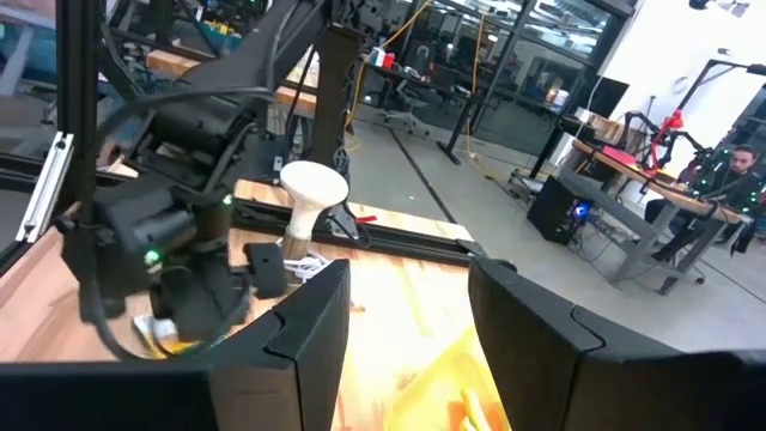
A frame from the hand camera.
To line the gripper up with the orange bin at (426, 408), it should move 4.4 cm to the right and 32.8 cm down.
Projected onto the approach axis, the distance from the fingertips to the orange bin at (426, 408) comes to 25.8 cm.
